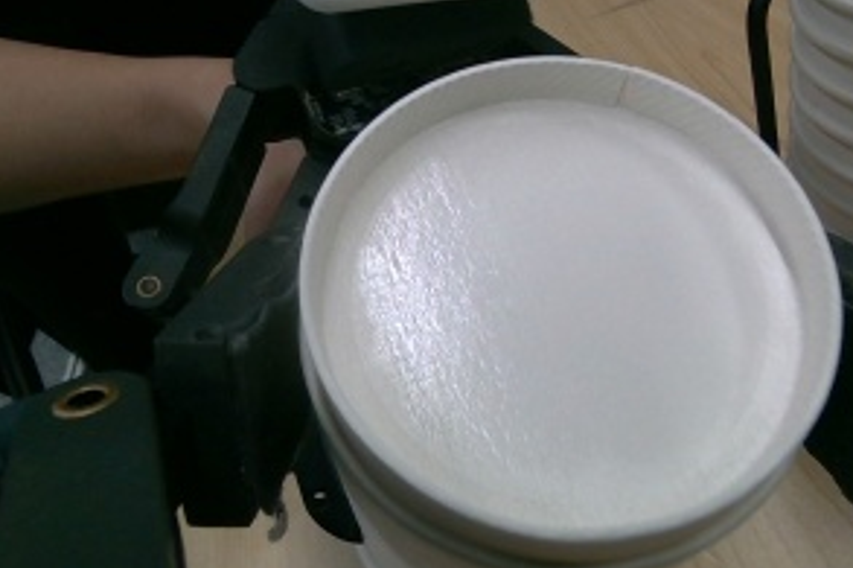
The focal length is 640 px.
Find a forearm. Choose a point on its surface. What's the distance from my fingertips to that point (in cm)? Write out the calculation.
Where the fingertips would meet: at (537, 263), depth ≈ 11.2 cm
Forearm: at (16, 123), depth ≈ 25.6 cm
Ahead = object depth - fingertip depth = 25.6 - 11.2 = 14.4 cm
Right of the fingertips ≈ -20.1 cm
Down from the fingertips ≈ -4.8 cm
Distance = √(ahead² + right² + down²) = √(14.4² + (-20.1)² + (-4.8)²) = 25.2 cm
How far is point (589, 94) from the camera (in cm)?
8.8
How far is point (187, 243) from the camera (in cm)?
13.9
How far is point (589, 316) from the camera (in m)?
0.073
